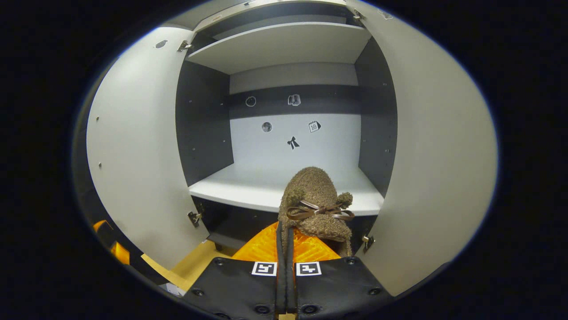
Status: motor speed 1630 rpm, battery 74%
What's the depth of pixel (239, 176) in this frame? Answer in cm.
44 centimetres
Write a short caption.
A gripper with a brown fuzzy toy-like object in front of an open white cabinet.
What's the distance from my viewpoint to pixel (193, 93)? Answer in cm.
31 centimetres
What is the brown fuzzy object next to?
An orange item, by the gripper
Report the depth value at the ribbon bow at (320, 211). Answer in cm.
12 centimetres
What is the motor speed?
1630 rpm
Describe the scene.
A fisheye view looks into an open cabinet with white doors and shelves and dark side panels. A brown fuzzy object with a ribbon is near the dark gripper in front, beside something orange. Several small marks or stickers are on the back of the cabinet.
